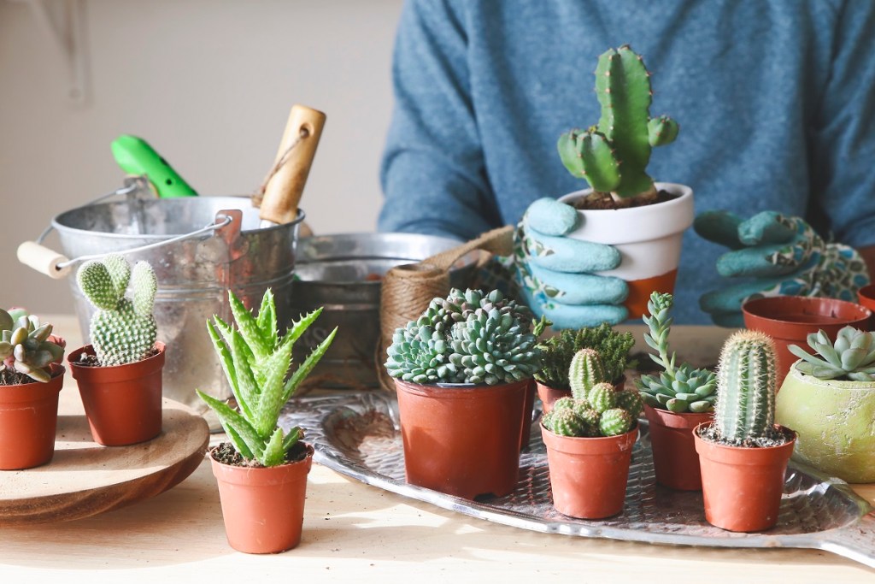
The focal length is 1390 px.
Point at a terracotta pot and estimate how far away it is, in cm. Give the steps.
Location: (642, 242)
Edge pixels: (590, 189), (659, 291)
Size in the image = √((659 − 590)² + (291 − 189)²) = 123 px
Real size ≈ 8.9 cm
Depth = focal length × real size / size in the image = 1390 × 8.9 / 123 = 100.6 cm
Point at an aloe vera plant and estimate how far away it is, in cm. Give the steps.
Location: (260, 377)
Edge pixels: (260, 463), (268, 288)
Size in the image = √((268 − 260)² + (463 − 288)²) = 175 px
Real size ≈ 10.2 cm
Depth = focal length × real size / size in the image = 1390 × 10.2 / 175 = 81.0 cm
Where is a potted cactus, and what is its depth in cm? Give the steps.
Location: (628, 181)
Edge pixels: (607, 50), (644, 310)
Size in the image = √((644 − 607)² + (310 − 50)²) = 263 px
Real size ≈ 19.2 cm
Depth = focal length × real size / size in the image = 1390 × 19.2 / 263 = 101.5 cm
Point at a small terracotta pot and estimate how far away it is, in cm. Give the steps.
Location: (463, 437)
Edge pixels: (402, 425), (519, 447)
Size in the image = √((519 − 402)² + (447 − 425)²) = 119 px
Real size ≈ 7.5 cm
Depth = focal length × real size / size in the image = 1390 × 7.5 / 119 = 87.6 cm
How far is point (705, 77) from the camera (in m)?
1.458
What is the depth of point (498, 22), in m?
1.497
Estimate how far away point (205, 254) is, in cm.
97.6
